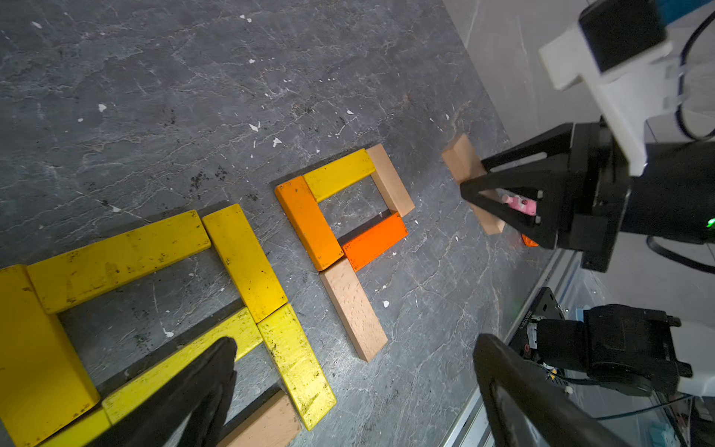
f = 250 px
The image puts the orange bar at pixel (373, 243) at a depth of 274 mm.
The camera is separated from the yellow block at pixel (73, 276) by 153 mm.
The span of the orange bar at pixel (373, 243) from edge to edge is 29 mm.
